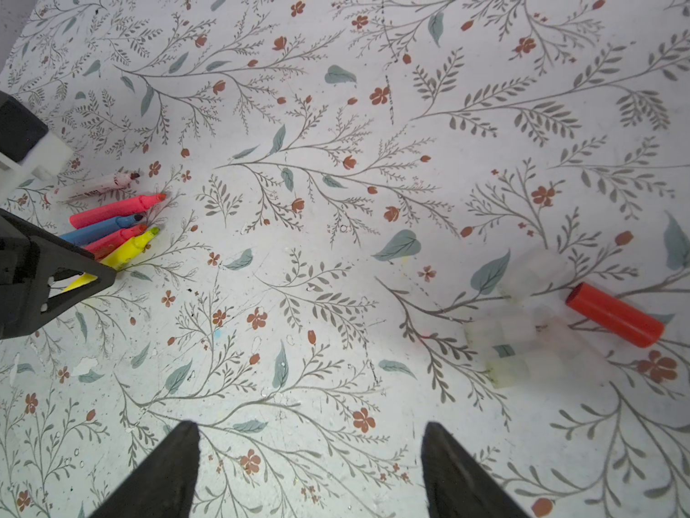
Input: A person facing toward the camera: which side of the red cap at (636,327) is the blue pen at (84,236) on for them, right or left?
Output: right
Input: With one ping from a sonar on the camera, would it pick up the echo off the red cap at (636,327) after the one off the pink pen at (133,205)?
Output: no
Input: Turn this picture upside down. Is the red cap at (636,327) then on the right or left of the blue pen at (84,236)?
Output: left
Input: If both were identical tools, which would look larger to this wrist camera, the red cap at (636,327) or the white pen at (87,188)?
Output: the red cap
